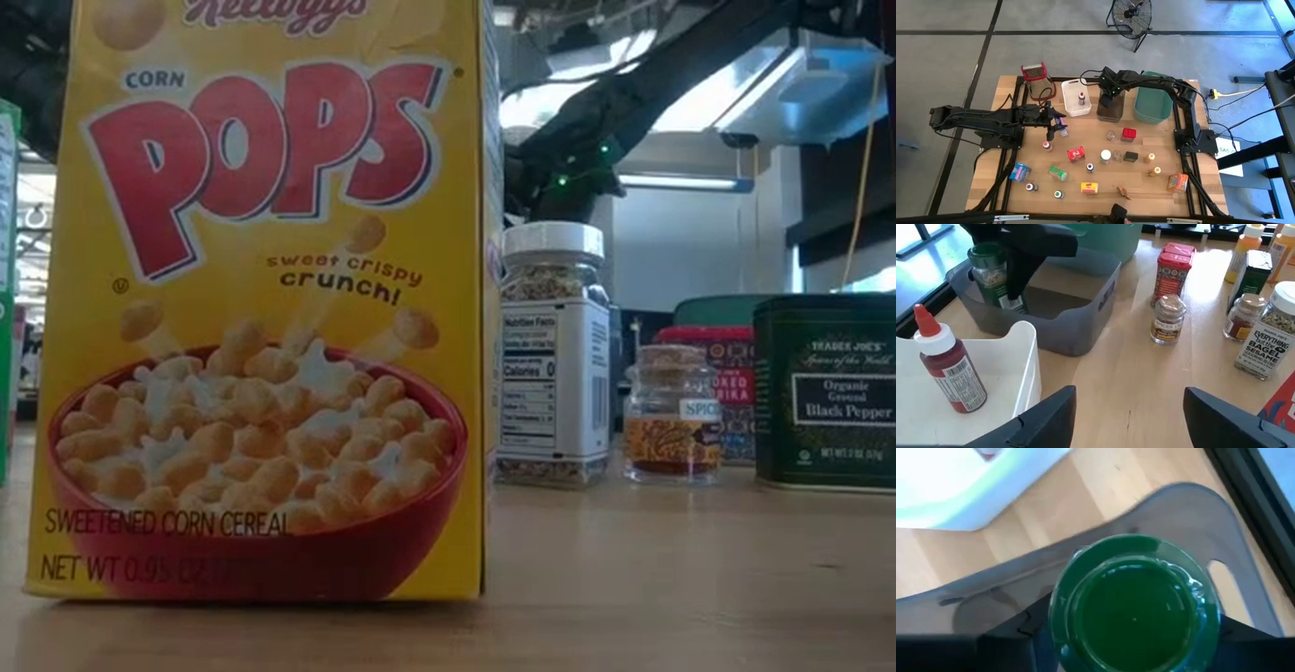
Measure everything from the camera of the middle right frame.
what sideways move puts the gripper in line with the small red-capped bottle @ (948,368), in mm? 148 mm left.
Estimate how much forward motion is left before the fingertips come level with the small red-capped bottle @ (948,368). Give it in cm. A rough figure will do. 11 cm.
